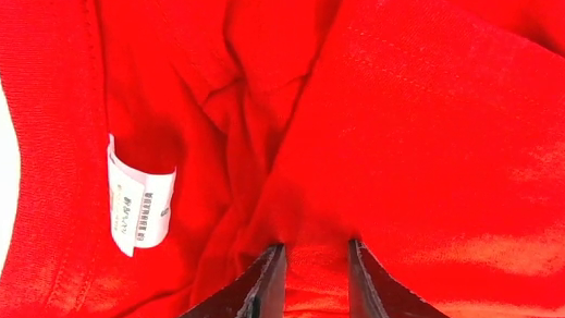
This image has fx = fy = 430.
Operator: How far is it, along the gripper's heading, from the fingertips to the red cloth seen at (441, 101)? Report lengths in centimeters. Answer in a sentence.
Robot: Measured along the approach axis, the fingertips are short of the red cloth seen at (441, 101) by 2.3 cm.
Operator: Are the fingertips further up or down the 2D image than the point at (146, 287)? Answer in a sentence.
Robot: In the 2D image, the fingertips appear further up.
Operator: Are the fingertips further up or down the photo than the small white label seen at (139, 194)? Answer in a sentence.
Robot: In the photo, the fingertips appear further down.
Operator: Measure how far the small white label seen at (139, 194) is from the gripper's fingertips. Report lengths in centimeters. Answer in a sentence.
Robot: The small white label seen at (139, 194) sits 6.2 cm from the gripper's fingertips.
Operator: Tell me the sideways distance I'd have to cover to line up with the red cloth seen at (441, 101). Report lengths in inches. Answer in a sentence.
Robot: To be in line with the red cloth seen at (441, 101), the fingertips should slide 1.5 in to the right.
